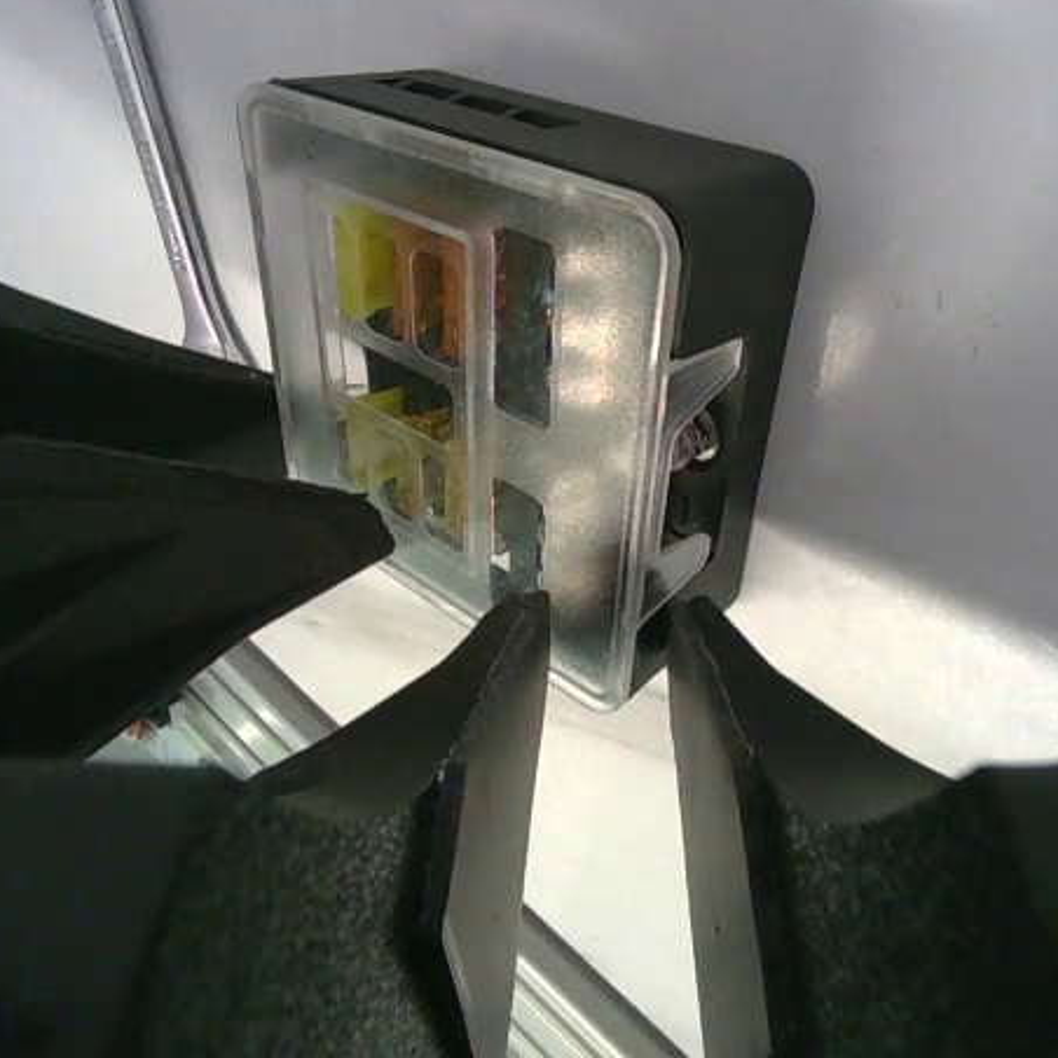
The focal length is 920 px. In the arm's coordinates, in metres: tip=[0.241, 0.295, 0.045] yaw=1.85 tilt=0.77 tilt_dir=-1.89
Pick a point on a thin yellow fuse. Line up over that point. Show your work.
Thin yellow fuse: at (361, 232)
Going straight down, the gripper lands at: (589, 613)
Error right in the image ≈ -0.043 m
Error up in the image ≈ 0.056 m
Image right, in the arm's axes = (cos(yaw), sin(yaw)) = (cos(1.85), sin(1.85)) = (-0.276, 0.961)
Image up, in the arm's axes = (-sin(yaw), cos(yaw)) = (-0.961, -0.276)
Move = error right × image right + error up × image up = -0.043 × (-0.276, 0.961) + 0.056 × (-0.961, -0.276) = (-0.042, -0.057) m
New position = tip + move = (0.241, 0.295) + (-0.042, -0.057) = (0.199, 0.238) m
Length of the move = √((-0.042)² + (-0.057)²) = 0.071 m
Lined up to begin with (within 0.02 m)? 0.071 ≥ 0.02, so no
